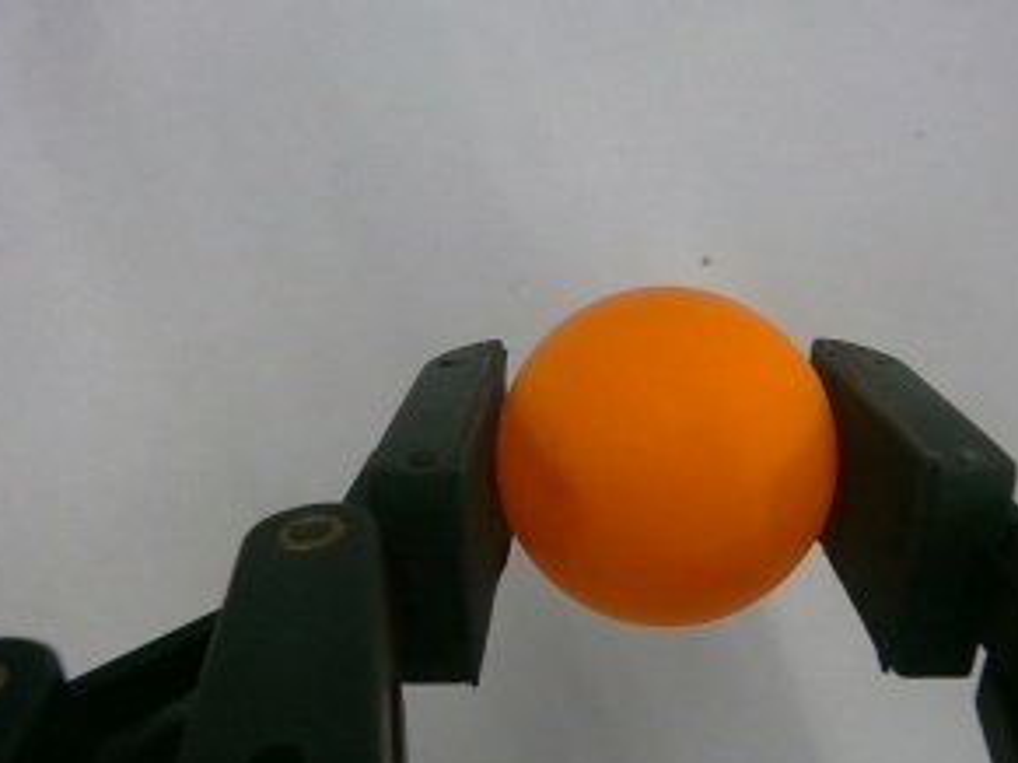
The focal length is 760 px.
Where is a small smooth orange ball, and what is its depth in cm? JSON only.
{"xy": [662, 432], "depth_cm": 8.8}
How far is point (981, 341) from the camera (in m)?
0.176
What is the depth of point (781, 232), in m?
0.181
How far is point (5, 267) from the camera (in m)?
0.196
